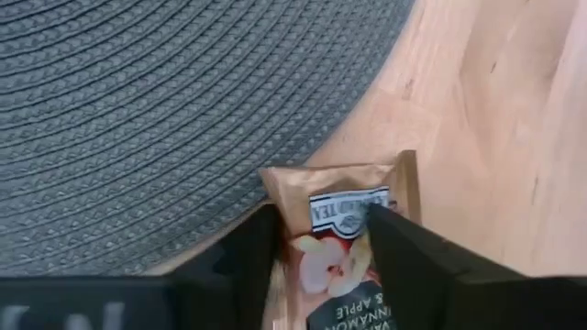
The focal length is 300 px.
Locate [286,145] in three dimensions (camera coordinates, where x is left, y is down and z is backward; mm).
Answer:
(3, -8, -107)

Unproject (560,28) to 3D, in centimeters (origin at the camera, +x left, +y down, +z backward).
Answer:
(-11.9, -6.2, -13.2)

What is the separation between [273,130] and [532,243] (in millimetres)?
124

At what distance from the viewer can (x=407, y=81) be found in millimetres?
117

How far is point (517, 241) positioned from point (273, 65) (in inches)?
5.01

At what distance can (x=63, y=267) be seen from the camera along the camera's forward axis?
0.093 metres

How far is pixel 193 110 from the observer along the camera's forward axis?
100 millimetres

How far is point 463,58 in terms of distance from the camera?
122mm

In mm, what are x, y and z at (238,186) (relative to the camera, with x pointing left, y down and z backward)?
(20, 7, -103)

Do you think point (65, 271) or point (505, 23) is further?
point (505, 23)

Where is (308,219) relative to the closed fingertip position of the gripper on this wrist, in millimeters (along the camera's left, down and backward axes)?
(6, -3, 15)

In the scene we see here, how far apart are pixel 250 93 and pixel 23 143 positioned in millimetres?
72

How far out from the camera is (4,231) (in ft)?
0.292

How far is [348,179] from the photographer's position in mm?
99

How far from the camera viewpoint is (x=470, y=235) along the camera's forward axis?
123mm

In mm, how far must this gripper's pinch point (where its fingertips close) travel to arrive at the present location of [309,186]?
20

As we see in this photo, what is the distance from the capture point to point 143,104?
0.318ft

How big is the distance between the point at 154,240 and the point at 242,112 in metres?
0.052

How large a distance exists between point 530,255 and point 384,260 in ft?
0.288

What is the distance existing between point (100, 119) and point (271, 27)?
0.213 feet

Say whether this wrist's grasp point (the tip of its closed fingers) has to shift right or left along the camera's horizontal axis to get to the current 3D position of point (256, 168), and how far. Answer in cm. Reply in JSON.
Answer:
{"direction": "left", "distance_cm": 2.4}

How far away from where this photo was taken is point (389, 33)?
0.115 metres

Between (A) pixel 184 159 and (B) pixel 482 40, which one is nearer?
(A) pixel 184 159

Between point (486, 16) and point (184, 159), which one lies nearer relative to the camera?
point (184, 159)

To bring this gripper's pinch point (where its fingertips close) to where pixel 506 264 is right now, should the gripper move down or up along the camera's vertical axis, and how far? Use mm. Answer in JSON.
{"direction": "down", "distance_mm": 23}
